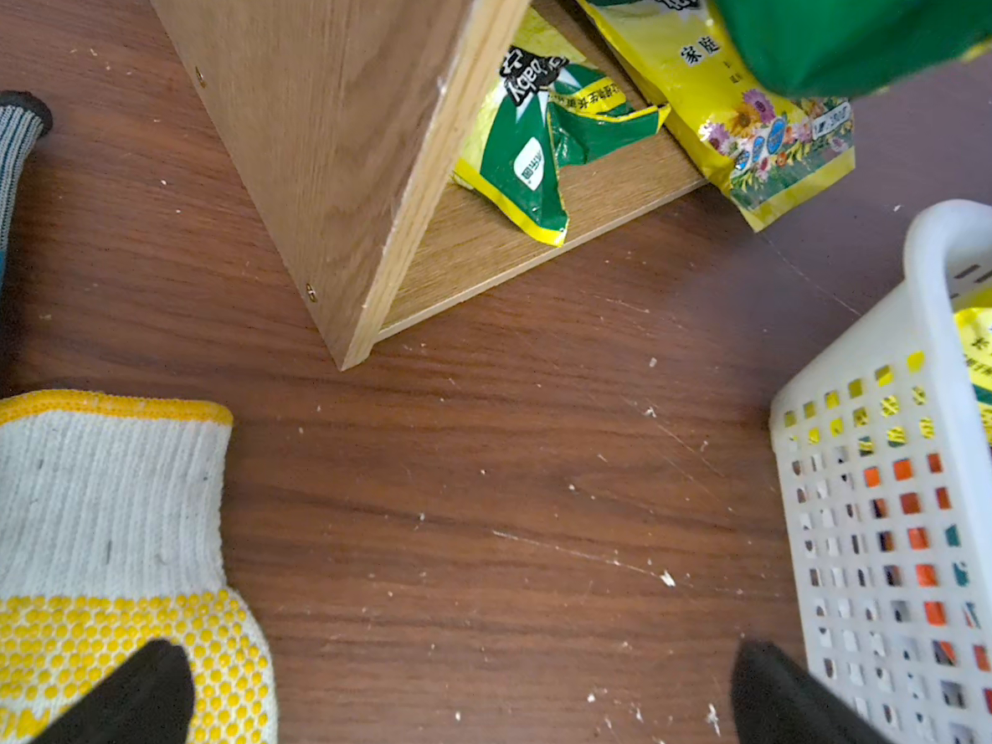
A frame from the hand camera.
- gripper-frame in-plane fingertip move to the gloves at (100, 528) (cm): left: 10.8 and down: 4.4
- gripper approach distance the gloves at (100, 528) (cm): 6.5
